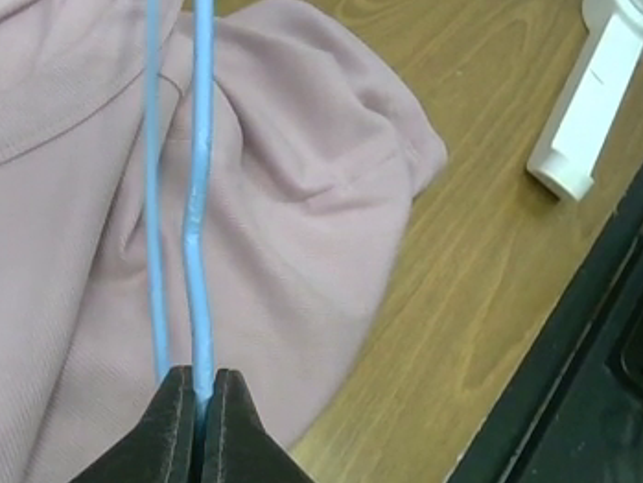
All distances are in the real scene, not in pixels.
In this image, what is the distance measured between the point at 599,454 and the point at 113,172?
276mm

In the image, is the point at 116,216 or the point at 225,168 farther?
the point at 225,168

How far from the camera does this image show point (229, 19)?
0.35 m

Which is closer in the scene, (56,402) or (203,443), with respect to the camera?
(203,443)

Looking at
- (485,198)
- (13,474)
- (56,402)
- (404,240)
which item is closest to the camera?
(13,474)

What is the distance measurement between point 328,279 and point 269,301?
0.03 m

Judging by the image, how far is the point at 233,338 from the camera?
28.5cm

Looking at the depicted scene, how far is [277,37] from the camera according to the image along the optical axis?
1.157ft

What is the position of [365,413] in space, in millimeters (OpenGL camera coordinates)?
(19, -76, -317)

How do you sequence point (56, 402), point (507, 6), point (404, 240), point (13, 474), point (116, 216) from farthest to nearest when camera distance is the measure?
point (507, 6) > point (404, 240) > point (116, 216) > point (56, 402) > point (13, 474)

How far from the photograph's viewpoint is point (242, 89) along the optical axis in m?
0.33

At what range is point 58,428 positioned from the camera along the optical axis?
23.0 centimetres

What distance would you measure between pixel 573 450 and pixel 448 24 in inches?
9.90

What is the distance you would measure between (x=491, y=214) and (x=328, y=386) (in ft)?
0.51

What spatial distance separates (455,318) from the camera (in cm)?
36.2

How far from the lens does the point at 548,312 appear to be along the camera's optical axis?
394 millimetres

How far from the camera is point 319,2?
0.40 meters

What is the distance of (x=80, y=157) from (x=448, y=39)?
0.26m

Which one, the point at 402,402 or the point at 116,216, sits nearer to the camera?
the point at 116,216

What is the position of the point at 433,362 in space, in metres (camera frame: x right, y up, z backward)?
(0.052, -0.057, -0.346)

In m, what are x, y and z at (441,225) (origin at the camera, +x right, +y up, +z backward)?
(0.060, 0.007, -0.382)

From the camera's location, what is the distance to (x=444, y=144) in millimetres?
406

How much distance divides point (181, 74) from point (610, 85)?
0.29 metres
